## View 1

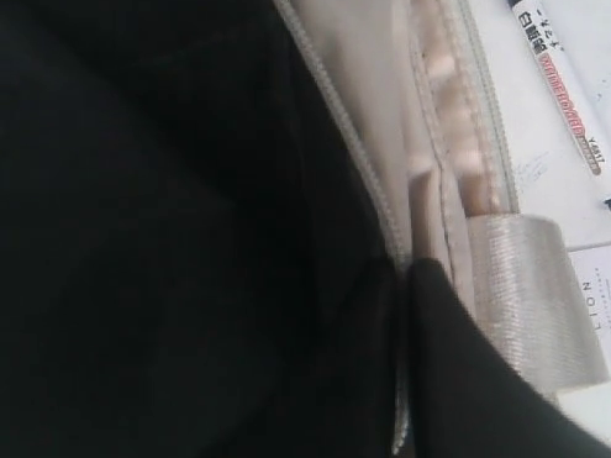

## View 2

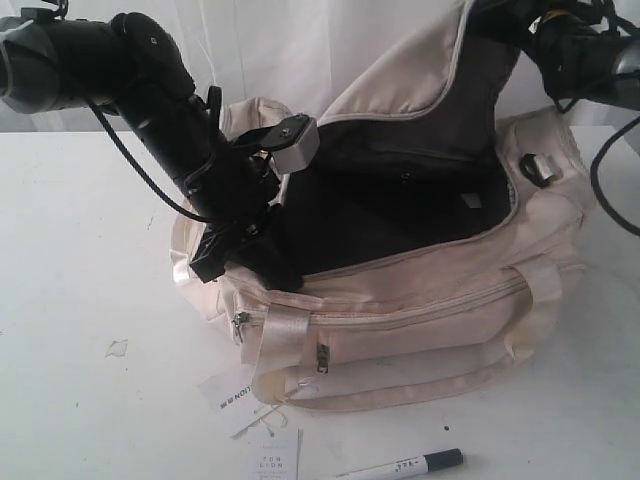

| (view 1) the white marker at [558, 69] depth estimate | 26.7 cm |
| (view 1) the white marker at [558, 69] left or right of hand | Right |
